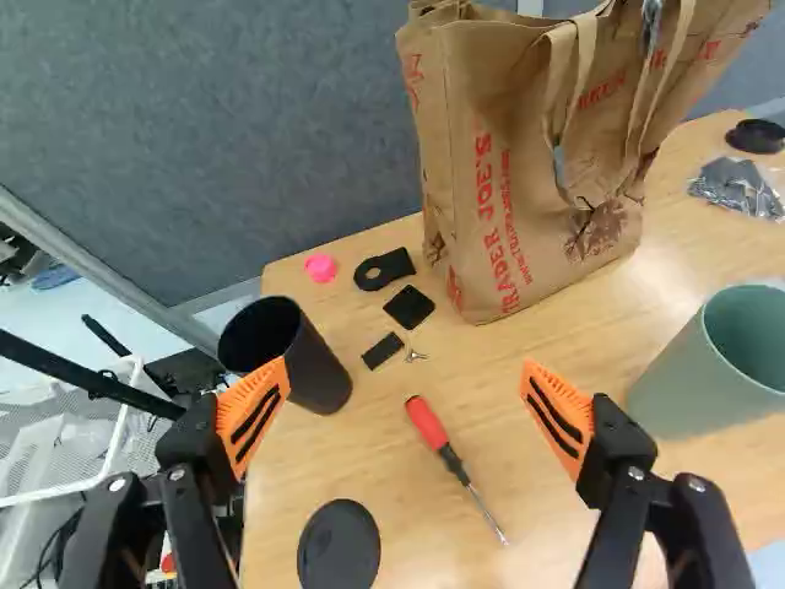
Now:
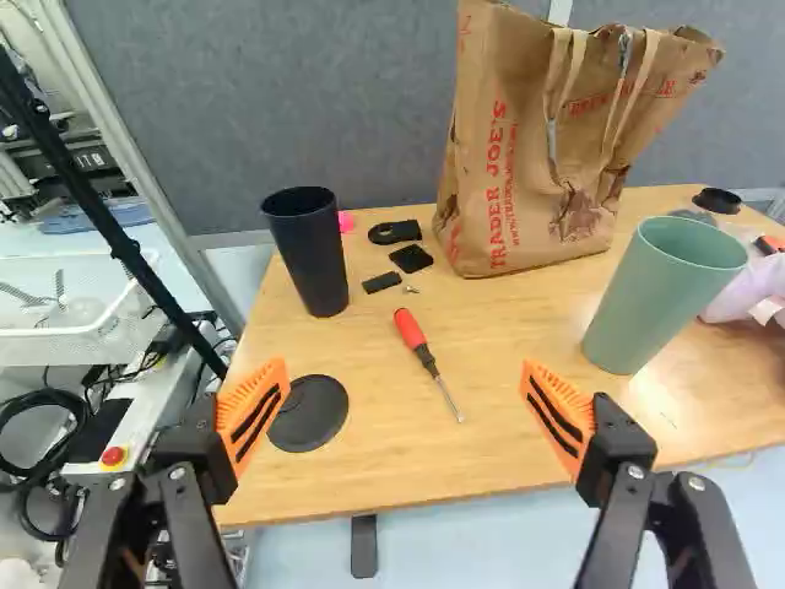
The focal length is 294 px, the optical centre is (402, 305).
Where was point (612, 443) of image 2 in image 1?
on the gripper
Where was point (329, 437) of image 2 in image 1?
[366, 586]
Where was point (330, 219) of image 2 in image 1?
[304, 344]
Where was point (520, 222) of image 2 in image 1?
[529, 255]
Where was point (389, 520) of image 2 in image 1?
hidden
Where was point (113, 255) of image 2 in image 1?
[92, 396]
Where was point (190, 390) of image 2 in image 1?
hidden
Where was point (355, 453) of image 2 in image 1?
out of view
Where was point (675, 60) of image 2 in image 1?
[718, 14]
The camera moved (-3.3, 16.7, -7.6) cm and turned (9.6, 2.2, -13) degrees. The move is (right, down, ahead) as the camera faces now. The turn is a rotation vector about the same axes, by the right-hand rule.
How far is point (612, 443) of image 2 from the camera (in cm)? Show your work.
In image 1: it moves with the camera, so can't triangulate
Estimated depth ≈ 10.8 cm
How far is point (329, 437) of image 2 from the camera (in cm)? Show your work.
In image 1: (366, 586)
Lens distortion: small
Without the rotation = (366, 586) rotated by (-9.6, -2.2, 13) degrees = (263, 681)
Disparity in y = 681 - 437 = 244 px
Pixels from centre = 681 - 305 = 376 px
Depth = (focal length × move down - pixels from centre × move ahead) / disparity = (294 × 16.7 - 376 × (-7.6)) / 244 = (4909.8 - (-2857.6)) / 244 = 7767.4 / 244 = 31.8 cm
